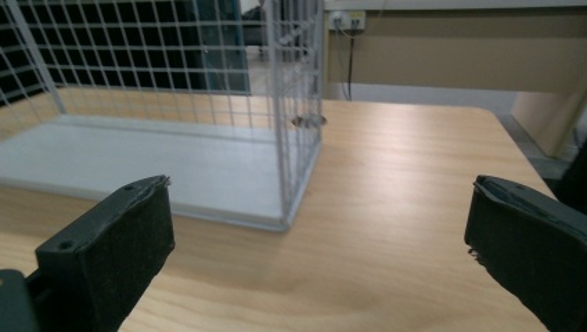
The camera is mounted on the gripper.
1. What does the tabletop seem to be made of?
It seems to be made of wood or a wood-look laminate.
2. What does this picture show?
A robot gripper's two dark fingers are held over a light wooden table with a wire mesh rack on it.
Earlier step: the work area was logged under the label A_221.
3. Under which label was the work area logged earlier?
A_221
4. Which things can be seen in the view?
Gripper fingers, table, wire rack, wall socket, cables
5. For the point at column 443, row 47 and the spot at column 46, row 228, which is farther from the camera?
the point at column 443, row 47
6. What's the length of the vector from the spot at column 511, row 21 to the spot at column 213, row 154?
153.8 centimetres
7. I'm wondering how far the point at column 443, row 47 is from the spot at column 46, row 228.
162.6 centimetres
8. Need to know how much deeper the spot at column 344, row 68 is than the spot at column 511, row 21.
33.3 centimetres
